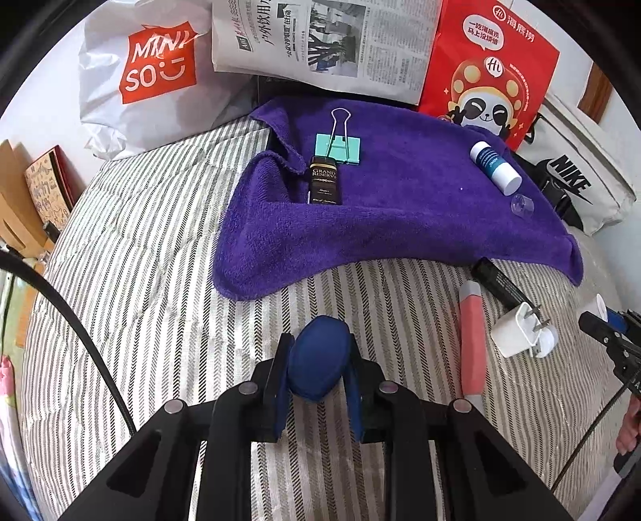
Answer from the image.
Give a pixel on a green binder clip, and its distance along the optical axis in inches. (339, 146), 8.1 in
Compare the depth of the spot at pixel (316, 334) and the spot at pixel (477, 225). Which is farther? The spot at pixel (477, 225).
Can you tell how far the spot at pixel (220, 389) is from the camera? 4.5 in.
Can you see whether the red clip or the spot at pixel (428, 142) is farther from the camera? Red clip not visible.
